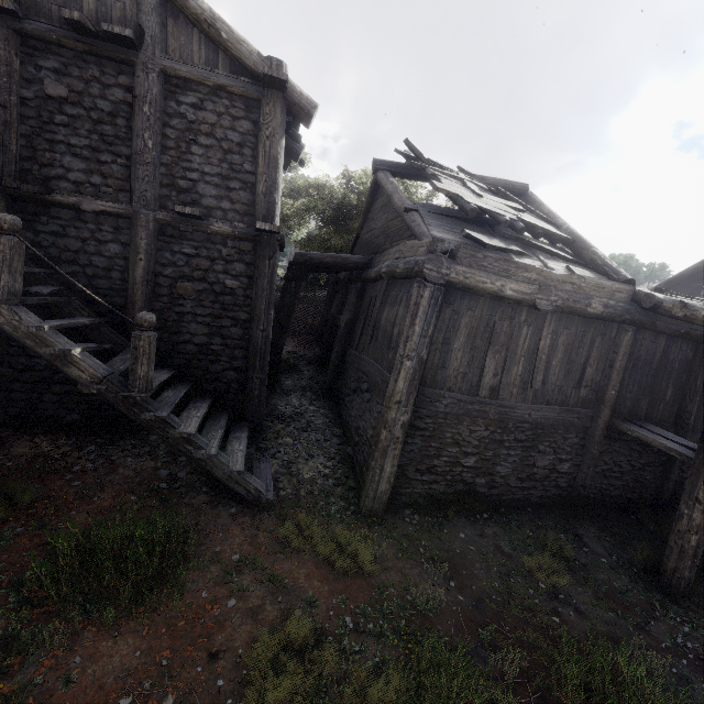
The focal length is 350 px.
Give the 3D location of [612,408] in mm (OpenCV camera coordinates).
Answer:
(5959, 1298, 8062)

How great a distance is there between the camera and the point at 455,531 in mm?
6855

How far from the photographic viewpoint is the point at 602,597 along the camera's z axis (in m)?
5.87

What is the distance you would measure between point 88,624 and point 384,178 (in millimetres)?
10818

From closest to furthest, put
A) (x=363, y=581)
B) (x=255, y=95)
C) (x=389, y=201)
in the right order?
(x=363, y=581) < (x=255, y=95) < (x=389, y=201)

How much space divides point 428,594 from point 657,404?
7.34 metres

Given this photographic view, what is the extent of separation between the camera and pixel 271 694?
357 centimetres

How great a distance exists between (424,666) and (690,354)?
30.0 ft

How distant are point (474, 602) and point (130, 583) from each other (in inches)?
190

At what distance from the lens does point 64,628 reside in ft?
13.1

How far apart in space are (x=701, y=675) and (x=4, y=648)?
8517mm

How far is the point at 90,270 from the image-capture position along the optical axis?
7199 millimetres

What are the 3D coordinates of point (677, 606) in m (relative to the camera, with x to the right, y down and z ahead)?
(5.53, 4.33, 5.99)

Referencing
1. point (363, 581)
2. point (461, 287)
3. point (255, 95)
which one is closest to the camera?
point (363, 581)

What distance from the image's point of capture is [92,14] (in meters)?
6.60

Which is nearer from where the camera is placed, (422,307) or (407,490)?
(422,307)

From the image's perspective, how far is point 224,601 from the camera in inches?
185

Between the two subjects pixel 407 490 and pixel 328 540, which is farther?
pixel 407 490

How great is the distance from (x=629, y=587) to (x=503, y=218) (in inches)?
298

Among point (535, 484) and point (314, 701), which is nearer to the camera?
point (314, 701)

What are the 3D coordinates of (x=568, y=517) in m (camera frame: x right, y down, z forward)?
(4.80, 3.67, 7.81)

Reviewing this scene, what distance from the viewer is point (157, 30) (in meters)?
6.79

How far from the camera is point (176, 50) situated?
7.00m
